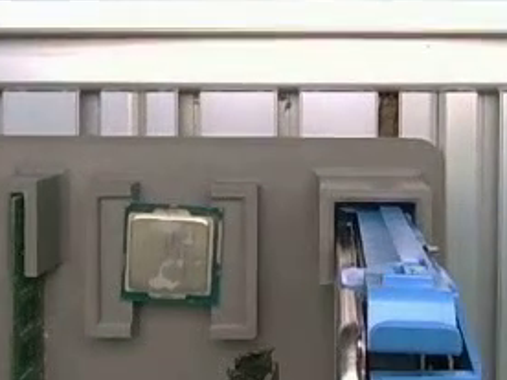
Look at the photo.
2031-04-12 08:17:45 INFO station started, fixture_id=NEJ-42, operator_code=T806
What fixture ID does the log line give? The log line gives the fixture ID as NEJ-42.
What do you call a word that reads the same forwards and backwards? A word that reads the same forwards and backwards is called a palindrome.
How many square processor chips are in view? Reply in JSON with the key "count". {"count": 1}
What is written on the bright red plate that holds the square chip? The plate is grey, not red.
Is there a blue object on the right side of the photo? Yes, there is a blue object on the right side.
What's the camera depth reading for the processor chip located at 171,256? 270 millimeters.
